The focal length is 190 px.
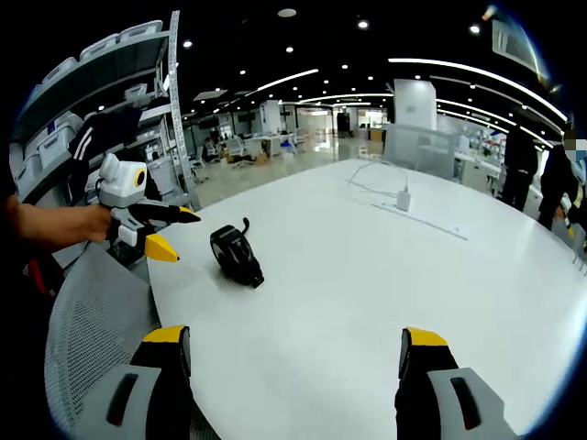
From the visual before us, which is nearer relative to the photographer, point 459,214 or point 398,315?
point 398,315

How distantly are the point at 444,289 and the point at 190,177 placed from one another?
1.142 meters

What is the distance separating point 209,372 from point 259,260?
0.731 feet

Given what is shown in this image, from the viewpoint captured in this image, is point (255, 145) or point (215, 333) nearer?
point (215, 333)

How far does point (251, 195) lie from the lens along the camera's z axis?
0.666 metres

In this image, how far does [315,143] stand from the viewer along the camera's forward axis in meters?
4.852

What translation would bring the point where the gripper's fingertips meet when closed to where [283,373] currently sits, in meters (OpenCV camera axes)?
(-0.019, 0.100, 0.056)

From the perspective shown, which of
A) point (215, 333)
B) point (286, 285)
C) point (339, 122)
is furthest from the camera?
point (339, 122)

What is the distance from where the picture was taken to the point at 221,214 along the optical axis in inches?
21.80

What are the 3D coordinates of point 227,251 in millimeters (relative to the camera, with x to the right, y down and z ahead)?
(-107, 29, 288)

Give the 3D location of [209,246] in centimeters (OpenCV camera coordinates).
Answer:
(-20.0, 3.0, 41.4)

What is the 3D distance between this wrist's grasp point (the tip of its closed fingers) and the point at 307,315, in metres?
0.138

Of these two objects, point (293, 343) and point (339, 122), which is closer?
point (293, 343)

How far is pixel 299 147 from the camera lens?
4.746 m

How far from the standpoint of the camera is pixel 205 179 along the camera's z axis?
3.698 meters

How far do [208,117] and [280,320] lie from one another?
19.511 ft

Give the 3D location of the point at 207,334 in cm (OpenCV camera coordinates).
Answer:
(-12.6, 14.3, 22.8)

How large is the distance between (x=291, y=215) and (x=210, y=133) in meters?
5.555

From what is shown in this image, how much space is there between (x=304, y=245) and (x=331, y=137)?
533.4 centimetres

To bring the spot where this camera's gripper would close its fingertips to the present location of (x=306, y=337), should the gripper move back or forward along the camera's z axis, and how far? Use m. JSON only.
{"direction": "forward", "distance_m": 0.096}

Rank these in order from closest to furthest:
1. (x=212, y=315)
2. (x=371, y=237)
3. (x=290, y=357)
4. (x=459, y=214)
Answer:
(x=290, y=357) < (x=212, y=315) < (x=371, y=237) < (x=459, y=214)

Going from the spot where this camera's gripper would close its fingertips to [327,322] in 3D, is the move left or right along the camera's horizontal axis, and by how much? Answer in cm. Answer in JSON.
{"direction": "right", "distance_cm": 3.8}

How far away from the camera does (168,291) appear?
29.5 centimetres

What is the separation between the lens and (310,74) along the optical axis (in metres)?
3.577

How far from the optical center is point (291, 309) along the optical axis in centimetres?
26.3

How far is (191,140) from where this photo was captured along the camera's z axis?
173.04 inches

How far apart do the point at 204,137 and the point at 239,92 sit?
160.5 centimetres
